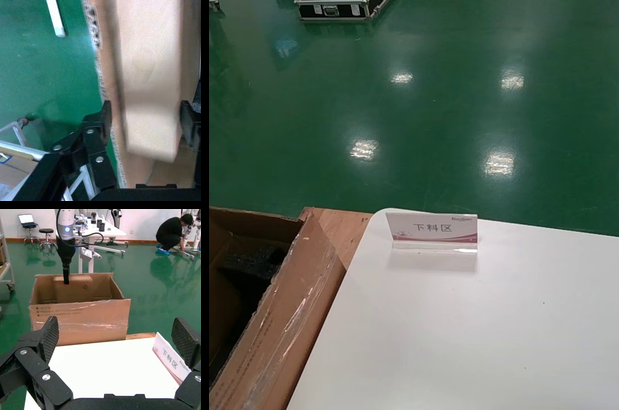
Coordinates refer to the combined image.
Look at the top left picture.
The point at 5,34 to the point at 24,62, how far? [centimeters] approx. 18.5 centimeters
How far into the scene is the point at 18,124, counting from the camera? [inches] approx. 66.3 inches
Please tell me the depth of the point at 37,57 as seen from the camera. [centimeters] approx. 120.4 centimeters
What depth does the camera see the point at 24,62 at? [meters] approx. 1.291 meters
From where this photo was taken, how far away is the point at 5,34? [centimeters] approx. 123.1 centimeters
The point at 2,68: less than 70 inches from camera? yep
